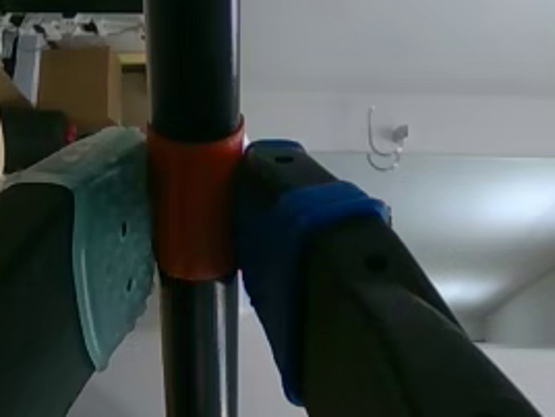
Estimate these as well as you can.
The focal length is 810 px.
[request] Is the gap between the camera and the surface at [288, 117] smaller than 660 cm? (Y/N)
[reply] Y
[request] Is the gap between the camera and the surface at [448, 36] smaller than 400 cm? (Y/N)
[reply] Y
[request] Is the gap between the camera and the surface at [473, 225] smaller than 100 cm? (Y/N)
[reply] N
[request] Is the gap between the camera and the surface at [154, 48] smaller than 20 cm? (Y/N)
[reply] Y
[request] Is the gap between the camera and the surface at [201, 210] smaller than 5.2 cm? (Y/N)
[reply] N
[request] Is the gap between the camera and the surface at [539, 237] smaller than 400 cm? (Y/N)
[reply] Y
